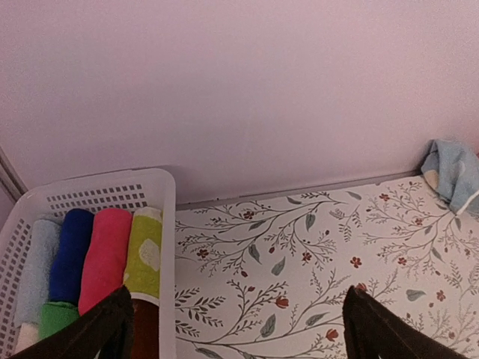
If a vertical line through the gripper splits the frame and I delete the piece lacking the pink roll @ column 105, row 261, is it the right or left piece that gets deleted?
right
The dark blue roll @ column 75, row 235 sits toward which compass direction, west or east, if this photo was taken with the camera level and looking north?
west
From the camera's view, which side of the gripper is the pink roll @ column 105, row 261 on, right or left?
left
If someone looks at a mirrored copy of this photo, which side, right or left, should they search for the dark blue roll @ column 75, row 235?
right
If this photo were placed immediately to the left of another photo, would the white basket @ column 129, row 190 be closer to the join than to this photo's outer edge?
no
